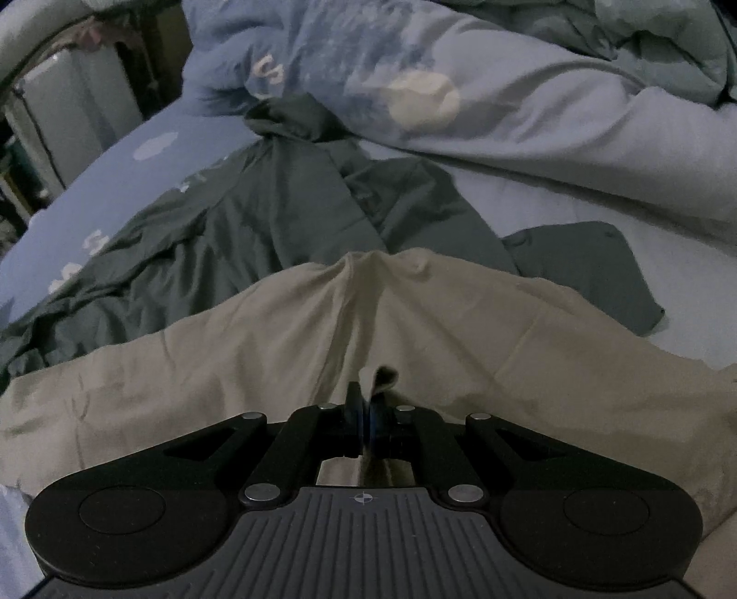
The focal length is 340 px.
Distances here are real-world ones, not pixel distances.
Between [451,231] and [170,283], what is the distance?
252 millimetres

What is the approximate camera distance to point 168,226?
0.311 meters

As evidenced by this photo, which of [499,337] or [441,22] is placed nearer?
[499,337]

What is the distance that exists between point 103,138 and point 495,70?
93.5 centimetres

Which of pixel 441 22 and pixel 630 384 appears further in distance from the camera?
pixel 441 22

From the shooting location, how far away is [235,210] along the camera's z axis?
312 mm

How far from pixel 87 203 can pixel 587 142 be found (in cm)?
65.9

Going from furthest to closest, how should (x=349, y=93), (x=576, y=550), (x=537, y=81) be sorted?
1. (x=349, y=93)
2. (x=537, y=81)
3. (x=576, y=550)

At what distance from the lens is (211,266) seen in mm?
284

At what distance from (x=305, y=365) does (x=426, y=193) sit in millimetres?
193

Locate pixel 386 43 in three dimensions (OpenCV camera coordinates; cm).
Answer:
(2.4, -28.7, 29.3)

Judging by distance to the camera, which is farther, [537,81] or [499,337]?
[537,81]

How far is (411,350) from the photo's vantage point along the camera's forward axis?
0.213 meters

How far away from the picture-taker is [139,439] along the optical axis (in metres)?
0.185

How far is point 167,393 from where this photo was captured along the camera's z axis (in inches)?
8.12

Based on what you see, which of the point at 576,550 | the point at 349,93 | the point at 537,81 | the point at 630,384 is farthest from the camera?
the point at 349,93

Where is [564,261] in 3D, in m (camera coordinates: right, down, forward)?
(0.172, -0.044, 0.264)

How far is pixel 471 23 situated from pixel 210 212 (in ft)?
1.140

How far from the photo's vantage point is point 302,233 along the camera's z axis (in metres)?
0.288

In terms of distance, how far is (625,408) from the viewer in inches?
7.01

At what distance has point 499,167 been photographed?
0.338 m

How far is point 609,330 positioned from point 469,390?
0.118m

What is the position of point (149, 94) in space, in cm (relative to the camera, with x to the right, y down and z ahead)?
(-63.8, -64.6, 74.1)
